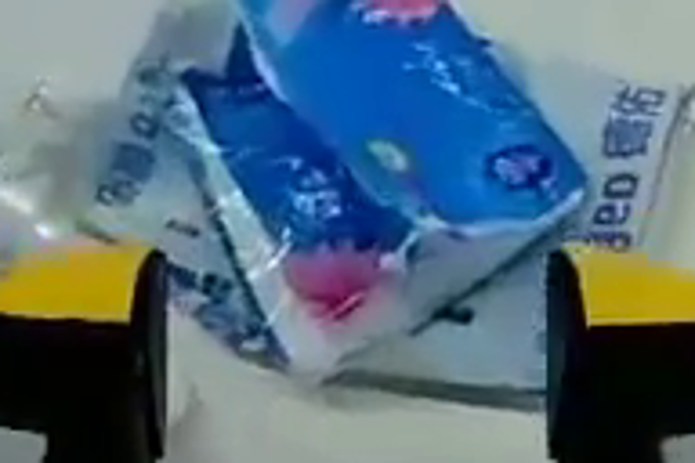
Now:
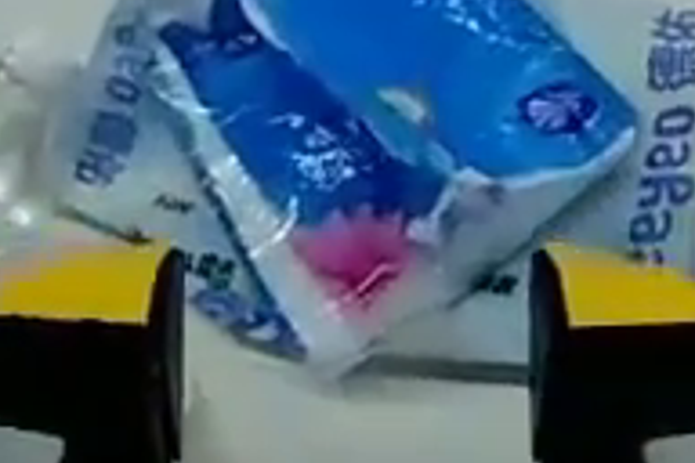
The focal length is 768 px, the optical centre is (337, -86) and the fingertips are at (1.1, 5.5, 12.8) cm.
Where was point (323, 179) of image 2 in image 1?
[314, 214]
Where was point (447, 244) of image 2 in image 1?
[412, 277]
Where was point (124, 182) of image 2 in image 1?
[141, 206]
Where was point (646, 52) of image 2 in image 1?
[602, 122]
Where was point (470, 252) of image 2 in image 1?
[433, 285]
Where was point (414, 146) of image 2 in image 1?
[391, 192]
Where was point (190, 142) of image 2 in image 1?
[201, 175]
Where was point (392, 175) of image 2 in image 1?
[370, 216]
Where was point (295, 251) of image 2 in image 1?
[285, 276]
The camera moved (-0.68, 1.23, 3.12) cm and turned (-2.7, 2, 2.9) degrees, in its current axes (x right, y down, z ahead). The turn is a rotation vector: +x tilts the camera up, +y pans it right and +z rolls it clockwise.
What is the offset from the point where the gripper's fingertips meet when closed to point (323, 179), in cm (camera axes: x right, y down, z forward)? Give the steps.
In image 1: (314, 214)
Lens distortion: significant, but it mostly cancels in the depth
Without the rotation = (314, 214) rotated by (2.7, -2, -2.9) degrees = (302, 175)
Shift in x = 302 − 323 = -21 px
Pixels from centre = 302 − 337 = -35 px
Depth = (focal length × move right − pixels from centre × move ahead) ÷ shift = (768 × (-0.68) − (-35) × 3.12) ÷ (-21) = (-522.24 − (-109.2)) ÷ (-21) = -413.04 ÷ (-21) = 19.7 cm
Right of the camera ≈ -0.4 cm
Down from the camera ≈ 7.1 cm
Offset = (right, down, depth) − fingertips = (-0.4, 7.1, 19.7) − (1.1, 5.5, 12.8) = (-1.5, 1.6, 6.9) cm
If I closed now, would that point be between the fingertips? no
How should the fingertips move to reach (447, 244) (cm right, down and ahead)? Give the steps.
In image 1: (412, 277)
Lens distortion: significant, but it mostly cancels in the depth
Without the rotation = (412, 277) rotated by (2.7, -2, -2.9) degrees = (401, 229)
Shift in x = 401 − 447 = -46 px
Pixels from centre = 401 − 337 = 64 px
Depth = (focal length × move right − pixels from centre × move ahead) ÷ shift = (768 × (-0.68) − 64 × 3.12) ÷ (-46) = (-522.24 − 199.68) ÷ (-46) = -721.92 ÷ (-46) = 15.7 cm
Right of the camera ≈ 2.4 cm
Down from the camera ≈ 7.3 cm
Offset = (right, down, depth) − fingertips = (2.4, 7.3, 15.7) − (1.1, 5.5, 12.8) = (1.3, 1.8, 2.9) cm
If I closed now, would that point be between the fingertips? no
